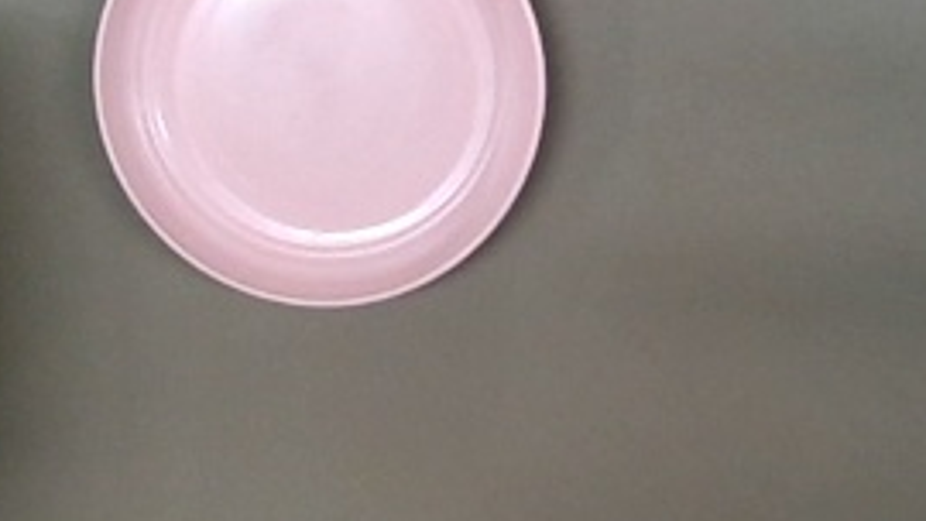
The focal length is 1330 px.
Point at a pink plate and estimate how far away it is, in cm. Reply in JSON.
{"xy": [317, 63], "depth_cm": 60.1}
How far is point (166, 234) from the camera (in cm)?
59.9
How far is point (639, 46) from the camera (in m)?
0.59
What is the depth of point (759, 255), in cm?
60.6
